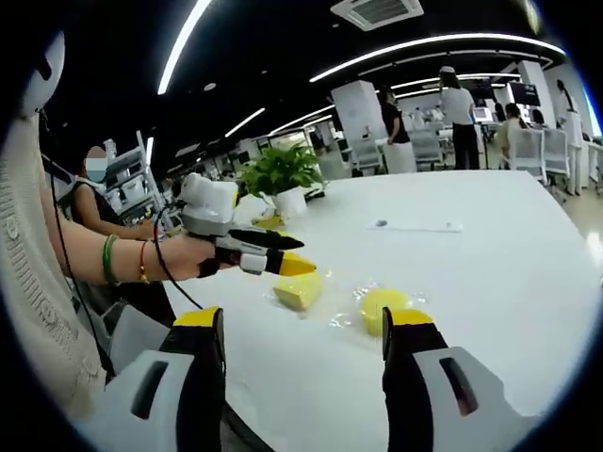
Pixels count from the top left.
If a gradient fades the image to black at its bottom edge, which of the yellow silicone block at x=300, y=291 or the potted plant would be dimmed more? the yellow silicone block
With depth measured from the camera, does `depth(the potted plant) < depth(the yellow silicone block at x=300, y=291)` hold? no
